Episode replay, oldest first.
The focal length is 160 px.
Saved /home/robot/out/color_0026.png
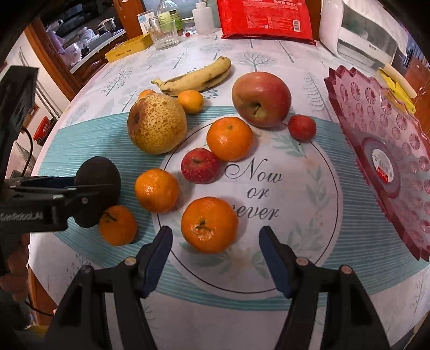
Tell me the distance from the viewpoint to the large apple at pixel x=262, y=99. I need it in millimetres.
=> 140 mm
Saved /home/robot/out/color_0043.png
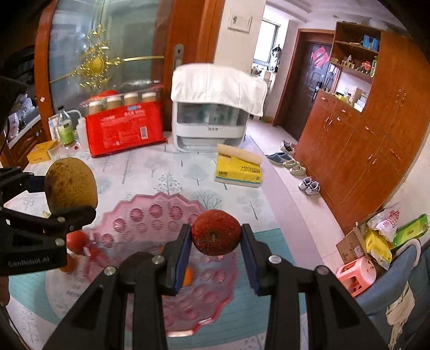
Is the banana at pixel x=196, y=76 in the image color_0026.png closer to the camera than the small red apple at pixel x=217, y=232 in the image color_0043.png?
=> no
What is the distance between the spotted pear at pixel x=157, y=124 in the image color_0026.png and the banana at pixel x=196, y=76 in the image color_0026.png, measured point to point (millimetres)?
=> 119 mm
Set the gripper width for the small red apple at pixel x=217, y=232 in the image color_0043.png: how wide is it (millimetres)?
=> 33 mm
